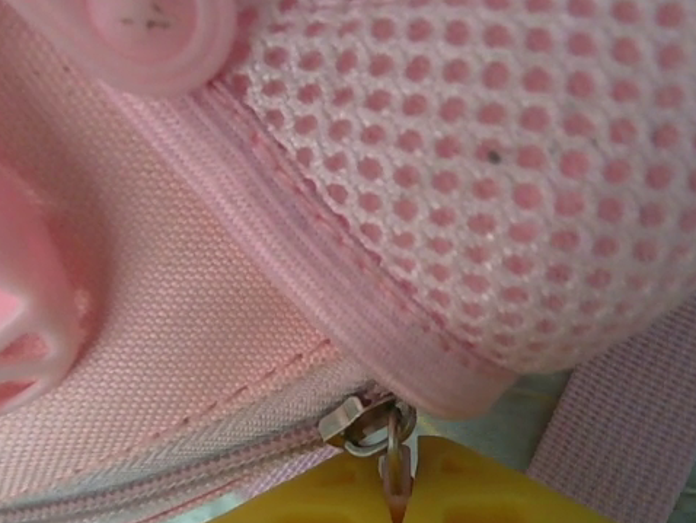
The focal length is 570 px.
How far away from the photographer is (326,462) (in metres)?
0.085

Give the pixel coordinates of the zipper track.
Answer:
[141, 471]

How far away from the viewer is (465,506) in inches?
2.78

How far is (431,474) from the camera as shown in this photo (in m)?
0.079

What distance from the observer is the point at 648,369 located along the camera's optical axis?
10.1 centimetres

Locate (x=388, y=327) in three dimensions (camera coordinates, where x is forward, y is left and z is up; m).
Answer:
(0.068, -0.005, -0.008)

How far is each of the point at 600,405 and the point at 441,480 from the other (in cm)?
4.3

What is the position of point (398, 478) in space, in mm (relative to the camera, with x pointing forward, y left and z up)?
(79, -7, -30)

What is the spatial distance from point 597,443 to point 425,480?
45mm

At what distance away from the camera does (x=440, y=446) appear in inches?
3.43

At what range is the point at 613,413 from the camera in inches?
3.99

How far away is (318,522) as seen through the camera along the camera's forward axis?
7.2 centimetres

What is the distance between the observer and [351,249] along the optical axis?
70mm
